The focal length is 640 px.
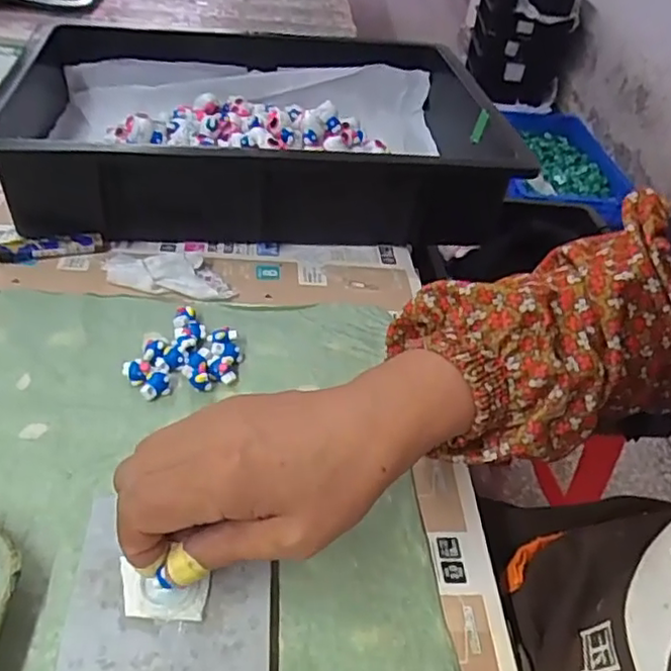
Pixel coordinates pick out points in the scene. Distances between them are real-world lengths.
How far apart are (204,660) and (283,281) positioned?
0.297 metres

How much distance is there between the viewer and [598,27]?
244.5 cm

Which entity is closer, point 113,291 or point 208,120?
point 113,291

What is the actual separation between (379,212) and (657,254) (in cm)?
23.6

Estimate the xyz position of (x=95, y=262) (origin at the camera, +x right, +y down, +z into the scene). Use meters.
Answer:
(-0.190, -0.058, 0.502)

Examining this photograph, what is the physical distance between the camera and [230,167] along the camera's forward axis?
489 mm

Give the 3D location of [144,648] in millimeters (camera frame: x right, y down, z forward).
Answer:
(-89, 146, 296)

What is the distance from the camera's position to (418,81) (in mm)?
757

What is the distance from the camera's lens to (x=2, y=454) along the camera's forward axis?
0.367 metres

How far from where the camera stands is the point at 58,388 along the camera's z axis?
0.408 metres

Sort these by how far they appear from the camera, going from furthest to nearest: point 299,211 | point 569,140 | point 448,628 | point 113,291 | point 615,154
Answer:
1. point 569,140
2. point 615,154
3. point 299,211
4. point 113,291
5. point 448,628

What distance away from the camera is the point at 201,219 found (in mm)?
530

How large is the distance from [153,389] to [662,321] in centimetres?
30.2

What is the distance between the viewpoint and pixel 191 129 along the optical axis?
655 mm

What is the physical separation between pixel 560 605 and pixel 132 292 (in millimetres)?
356

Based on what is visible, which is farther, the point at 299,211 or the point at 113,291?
the point at 299,211

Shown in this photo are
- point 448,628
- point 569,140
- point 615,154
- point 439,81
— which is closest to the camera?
point 448,628

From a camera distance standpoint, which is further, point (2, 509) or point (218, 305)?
point (218, 305)

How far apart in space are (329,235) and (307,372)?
15.8cm

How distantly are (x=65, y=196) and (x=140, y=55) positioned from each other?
10.58 inches

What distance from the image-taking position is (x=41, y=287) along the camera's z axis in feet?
1.563

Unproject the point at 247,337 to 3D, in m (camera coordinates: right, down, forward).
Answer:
(-0.065, 0.001, 0.465)

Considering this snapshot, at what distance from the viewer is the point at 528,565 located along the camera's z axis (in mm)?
396
